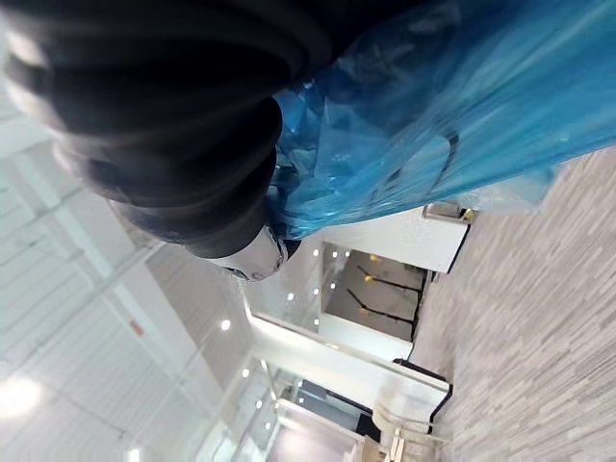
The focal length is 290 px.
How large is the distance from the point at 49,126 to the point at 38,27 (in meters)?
0.015

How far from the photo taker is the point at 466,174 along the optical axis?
0.283 feet

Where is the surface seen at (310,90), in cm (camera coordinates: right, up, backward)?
(0.3, 3.7, -7.2)

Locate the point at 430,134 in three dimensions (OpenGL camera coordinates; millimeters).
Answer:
(36, 30, -80)

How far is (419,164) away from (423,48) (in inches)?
1.34

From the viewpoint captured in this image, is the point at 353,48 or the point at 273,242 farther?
the point at 273,242

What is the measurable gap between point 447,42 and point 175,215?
0.242 ft

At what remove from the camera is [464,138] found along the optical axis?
8.1 centimetres

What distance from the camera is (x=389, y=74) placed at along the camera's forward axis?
6.6cm

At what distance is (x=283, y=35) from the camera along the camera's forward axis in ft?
0.160

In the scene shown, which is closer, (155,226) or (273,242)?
(155,226)

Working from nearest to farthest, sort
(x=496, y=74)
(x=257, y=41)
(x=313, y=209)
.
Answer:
(x=257, y=41)
(x=496, y=74)
(x=313, y=209)

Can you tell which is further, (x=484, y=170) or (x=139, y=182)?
(x=484, y=170)

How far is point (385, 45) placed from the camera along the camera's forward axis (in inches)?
2.43

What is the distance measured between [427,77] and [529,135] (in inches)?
1.30

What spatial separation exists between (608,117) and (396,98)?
0.162ft

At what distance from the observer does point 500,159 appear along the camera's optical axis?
0.081 meters

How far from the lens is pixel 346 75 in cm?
6.7

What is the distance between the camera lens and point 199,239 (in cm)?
8.2

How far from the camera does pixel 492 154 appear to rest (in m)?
0.081

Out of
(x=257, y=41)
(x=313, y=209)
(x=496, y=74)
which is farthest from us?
(x=313, y=209)

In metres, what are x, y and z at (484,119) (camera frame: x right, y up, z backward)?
(0.048, 0.032, -0.076)
